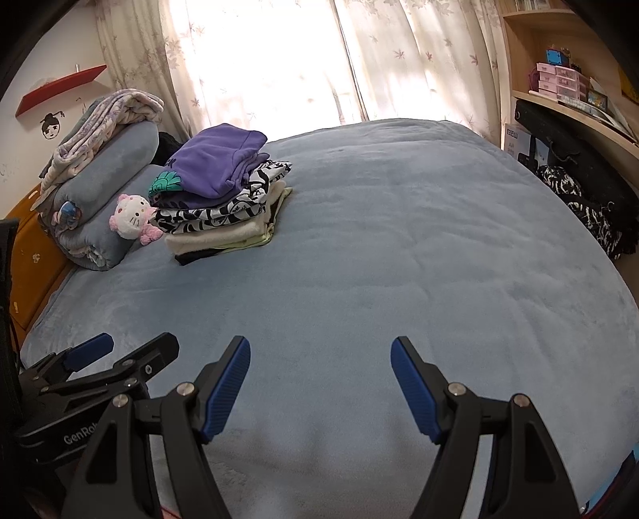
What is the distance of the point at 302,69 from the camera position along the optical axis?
0.94m

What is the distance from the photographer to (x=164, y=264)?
1.831ft

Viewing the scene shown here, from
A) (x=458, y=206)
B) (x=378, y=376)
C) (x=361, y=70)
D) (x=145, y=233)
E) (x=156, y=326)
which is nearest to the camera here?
(x=378, y=376)

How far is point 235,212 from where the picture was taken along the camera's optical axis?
0.36 metres

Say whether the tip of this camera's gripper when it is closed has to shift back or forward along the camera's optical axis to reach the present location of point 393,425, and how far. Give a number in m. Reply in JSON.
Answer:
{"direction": "forward", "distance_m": 0.075}

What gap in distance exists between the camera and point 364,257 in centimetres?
39.9

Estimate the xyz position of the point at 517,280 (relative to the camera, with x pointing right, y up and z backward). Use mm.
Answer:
(301, -10, -286)

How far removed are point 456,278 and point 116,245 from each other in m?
0.99

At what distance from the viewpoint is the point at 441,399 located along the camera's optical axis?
2.81 inches

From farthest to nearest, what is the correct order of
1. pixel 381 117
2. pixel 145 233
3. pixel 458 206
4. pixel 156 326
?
pixel 381 117, pixel 145 233, pixel 458 206, pixel 156 326

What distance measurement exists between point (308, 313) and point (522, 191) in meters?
0.63

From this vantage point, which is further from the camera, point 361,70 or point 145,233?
point 361,70

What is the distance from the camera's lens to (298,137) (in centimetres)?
112.5

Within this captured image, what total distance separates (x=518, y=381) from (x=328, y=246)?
37.2 centimetres

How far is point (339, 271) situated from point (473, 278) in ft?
0.70

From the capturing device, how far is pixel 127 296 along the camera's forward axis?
500 millimetres

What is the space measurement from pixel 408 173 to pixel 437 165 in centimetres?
10.8

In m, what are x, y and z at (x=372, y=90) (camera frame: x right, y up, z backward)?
(0.264, 0.952, -0.979)

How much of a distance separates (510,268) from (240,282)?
0.47 m

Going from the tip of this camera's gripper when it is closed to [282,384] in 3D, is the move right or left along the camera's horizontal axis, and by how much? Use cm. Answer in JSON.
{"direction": "left", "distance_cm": 4.7}

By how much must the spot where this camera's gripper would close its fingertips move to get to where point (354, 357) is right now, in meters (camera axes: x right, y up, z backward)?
(0.038, -0.063, -0.151)

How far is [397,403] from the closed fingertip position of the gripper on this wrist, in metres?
0.15

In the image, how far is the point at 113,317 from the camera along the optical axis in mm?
450

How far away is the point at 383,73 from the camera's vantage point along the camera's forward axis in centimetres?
89.7

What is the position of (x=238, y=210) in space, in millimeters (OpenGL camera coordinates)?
(-128, 99, -353)

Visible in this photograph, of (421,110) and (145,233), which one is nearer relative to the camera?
(145,233)

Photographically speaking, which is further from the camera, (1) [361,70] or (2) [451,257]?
(1) [361,70]
